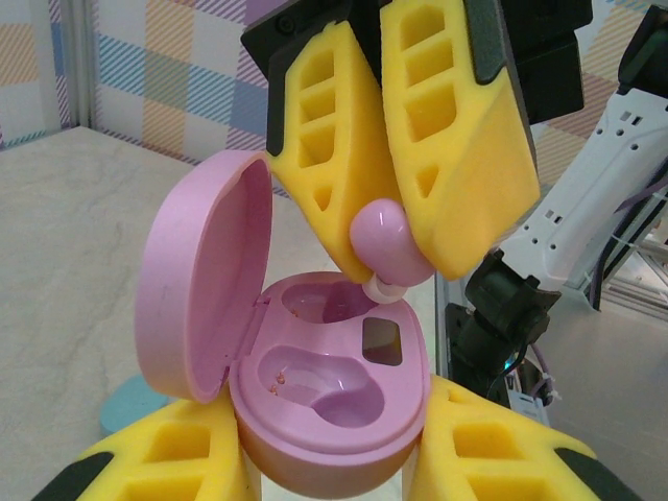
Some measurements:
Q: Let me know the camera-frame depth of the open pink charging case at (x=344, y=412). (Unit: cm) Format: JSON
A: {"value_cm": 8.0}
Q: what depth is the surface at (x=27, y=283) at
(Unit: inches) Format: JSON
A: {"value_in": 17.1}
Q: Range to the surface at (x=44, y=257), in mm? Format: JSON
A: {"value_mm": 471}
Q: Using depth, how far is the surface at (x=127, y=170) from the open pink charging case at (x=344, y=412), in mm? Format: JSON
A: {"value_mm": 711}
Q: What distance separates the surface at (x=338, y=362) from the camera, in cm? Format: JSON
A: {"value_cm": 8.2}
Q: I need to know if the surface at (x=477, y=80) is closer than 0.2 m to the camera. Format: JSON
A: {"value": true}
